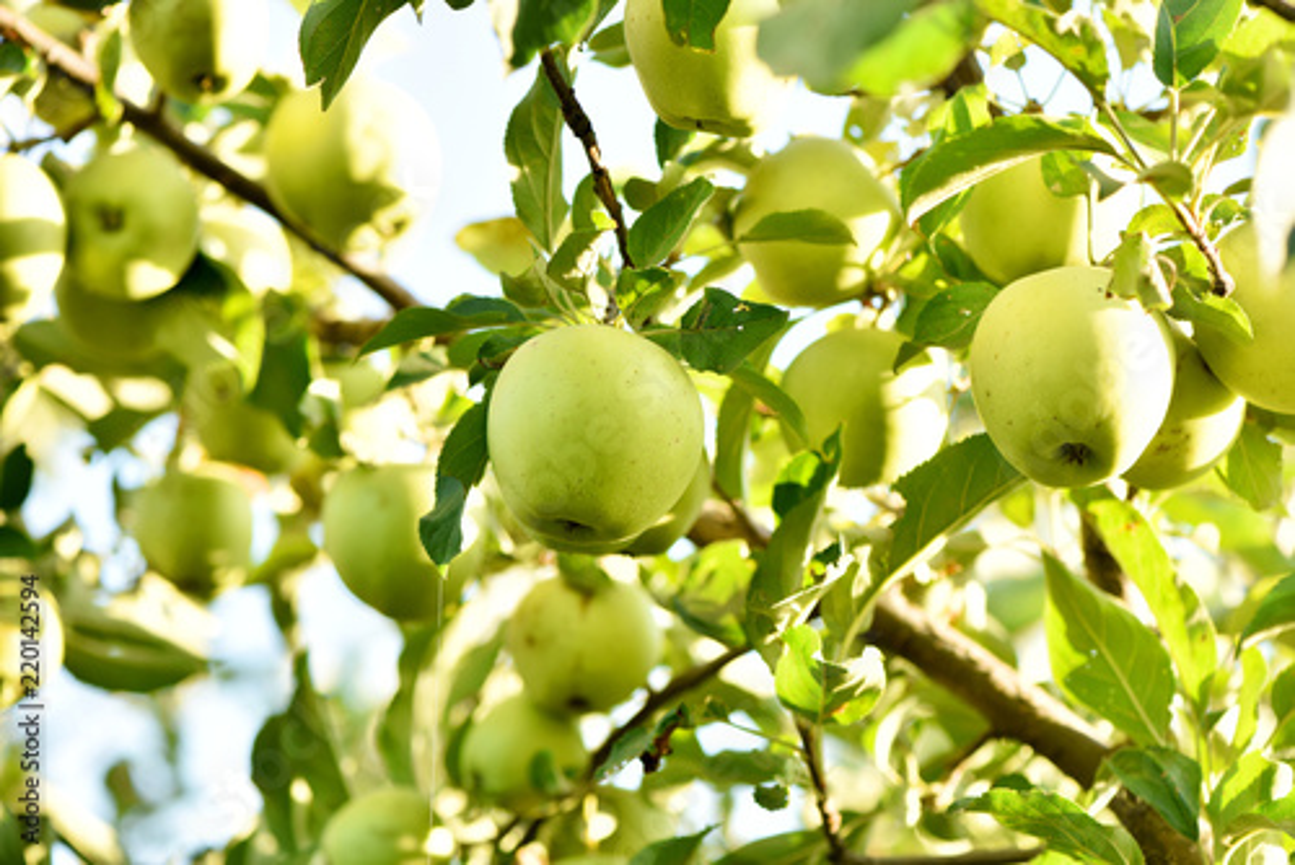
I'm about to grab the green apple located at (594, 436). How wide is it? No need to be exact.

approx. 0.07 m

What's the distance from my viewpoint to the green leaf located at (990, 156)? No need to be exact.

approx. 0.70 m

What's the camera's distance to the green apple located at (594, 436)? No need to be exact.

approx. 0.71 m

